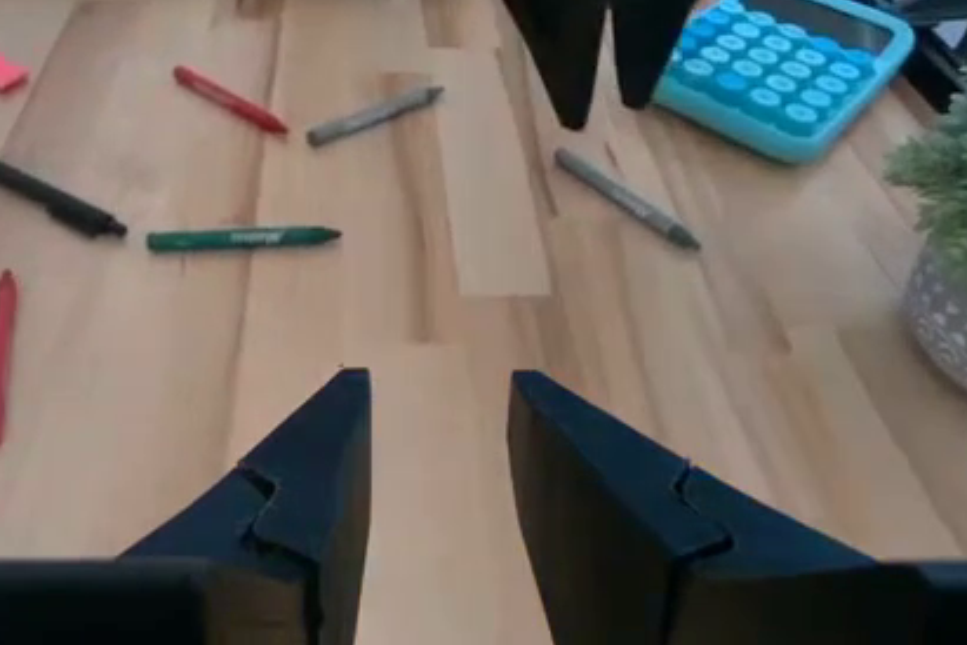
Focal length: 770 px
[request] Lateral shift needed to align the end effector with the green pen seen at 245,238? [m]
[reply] 0.071 left
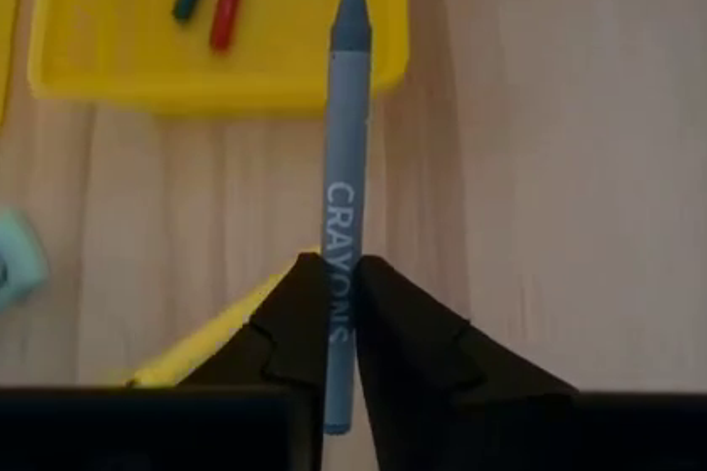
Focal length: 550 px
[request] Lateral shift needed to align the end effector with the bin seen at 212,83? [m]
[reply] 0.035 left
